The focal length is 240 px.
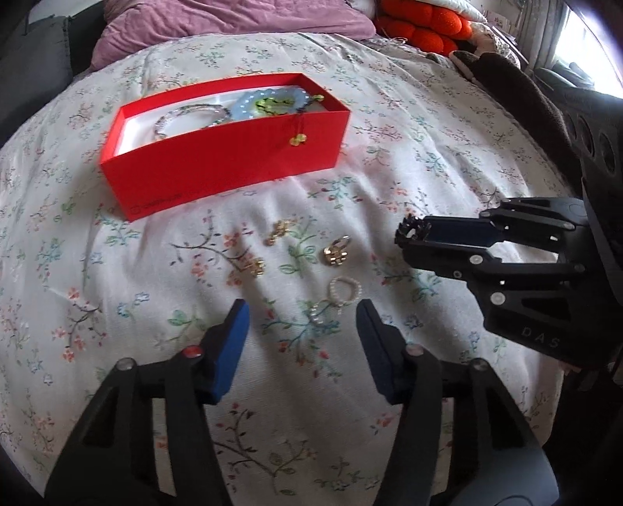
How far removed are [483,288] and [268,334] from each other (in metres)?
0.110

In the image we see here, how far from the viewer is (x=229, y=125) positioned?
0.128 meters

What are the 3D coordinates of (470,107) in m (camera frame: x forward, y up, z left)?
(0.323, 0.269, -0.330)

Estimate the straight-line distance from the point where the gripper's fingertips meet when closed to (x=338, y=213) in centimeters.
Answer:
7.4

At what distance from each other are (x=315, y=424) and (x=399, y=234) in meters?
0.121

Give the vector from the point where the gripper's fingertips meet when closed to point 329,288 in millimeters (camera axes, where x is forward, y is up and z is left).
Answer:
(11, 9, -17)

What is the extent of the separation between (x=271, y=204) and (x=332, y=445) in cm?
15.5

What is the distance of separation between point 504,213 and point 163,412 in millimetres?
225

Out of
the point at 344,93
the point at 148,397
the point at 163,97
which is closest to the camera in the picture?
the point at 148,397

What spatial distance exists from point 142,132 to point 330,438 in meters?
0.246

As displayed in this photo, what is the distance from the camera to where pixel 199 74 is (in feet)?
0.846

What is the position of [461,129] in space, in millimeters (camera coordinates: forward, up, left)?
(285, 183, -255)

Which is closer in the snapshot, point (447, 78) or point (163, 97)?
point (163, 97)

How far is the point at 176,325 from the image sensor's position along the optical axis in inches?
4.54

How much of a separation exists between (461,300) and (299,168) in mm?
158

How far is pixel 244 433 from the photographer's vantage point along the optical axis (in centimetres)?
8.9

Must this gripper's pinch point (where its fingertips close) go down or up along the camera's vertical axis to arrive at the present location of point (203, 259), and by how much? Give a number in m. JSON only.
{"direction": "up", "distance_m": 0.026}

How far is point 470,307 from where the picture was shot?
0.435ft

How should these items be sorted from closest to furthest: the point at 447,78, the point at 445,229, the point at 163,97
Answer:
the point at 445,229 → the point at 163,97 → the point at 447,78

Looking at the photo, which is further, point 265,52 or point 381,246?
point 265,52

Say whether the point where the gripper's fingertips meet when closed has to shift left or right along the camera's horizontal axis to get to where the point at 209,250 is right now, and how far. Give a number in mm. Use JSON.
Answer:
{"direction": "left", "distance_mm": 57}

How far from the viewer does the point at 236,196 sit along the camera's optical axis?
0.165 m

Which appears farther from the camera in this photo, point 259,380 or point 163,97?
point 163,97

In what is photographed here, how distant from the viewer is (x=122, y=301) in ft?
0.368

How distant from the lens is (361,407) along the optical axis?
10.2 centimetres

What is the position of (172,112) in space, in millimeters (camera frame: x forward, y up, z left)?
(161, 114, 110)

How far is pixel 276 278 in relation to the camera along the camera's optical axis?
0.459 feet
